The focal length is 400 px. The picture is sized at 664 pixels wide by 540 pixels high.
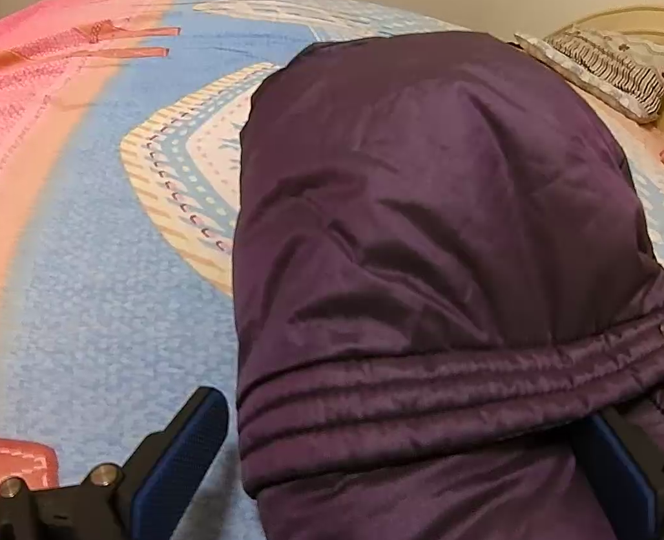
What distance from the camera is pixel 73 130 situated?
0.866ft

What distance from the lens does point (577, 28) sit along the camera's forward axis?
1307 mm

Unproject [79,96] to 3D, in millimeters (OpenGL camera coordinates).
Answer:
(-251, 164, -299)

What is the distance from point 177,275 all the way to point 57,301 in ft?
0.24

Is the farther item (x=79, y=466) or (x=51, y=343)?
(x=51, y=343)

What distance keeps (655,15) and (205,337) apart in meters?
1.88

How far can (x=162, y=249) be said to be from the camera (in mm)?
220

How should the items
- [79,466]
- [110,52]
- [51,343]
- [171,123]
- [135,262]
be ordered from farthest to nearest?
[110,52] > [171,123] > [135,262] > [51,343] > [79,466]

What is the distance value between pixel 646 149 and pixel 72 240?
1.02m

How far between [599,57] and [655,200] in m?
1.11

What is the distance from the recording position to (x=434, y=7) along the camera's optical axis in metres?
1.84

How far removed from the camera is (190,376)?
16.9cm

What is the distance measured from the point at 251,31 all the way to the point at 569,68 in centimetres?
105.8

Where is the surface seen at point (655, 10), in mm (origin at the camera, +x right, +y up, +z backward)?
(1266, 1092, -932)

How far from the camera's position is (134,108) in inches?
12.22

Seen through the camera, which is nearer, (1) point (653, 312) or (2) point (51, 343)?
(1) point (653, 312)

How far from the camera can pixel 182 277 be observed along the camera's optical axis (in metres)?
0.21

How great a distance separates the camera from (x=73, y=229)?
211mm

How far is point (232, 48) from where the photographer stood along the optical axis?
0.46 metres

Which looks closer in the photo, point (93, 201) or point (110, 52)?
point (93, 201)

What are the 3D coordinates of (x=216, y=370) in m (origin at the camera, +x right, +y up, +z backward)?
(-0.054, -0.046, -0.174)

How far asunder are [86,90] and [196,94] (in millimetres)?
119

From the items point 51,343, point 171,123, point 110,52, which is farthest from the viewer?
point 110,52
